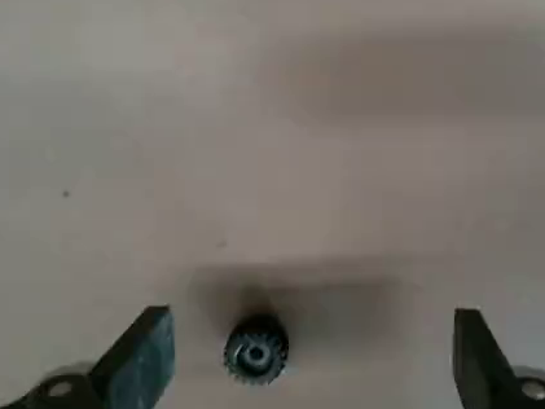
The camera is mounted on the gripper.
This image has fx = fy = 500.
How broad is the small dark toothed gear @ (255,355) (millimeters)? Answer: That'd be about 22 mm.
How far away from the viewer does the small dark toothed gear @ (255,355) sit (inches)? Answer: I'd estimate 6.9 in.
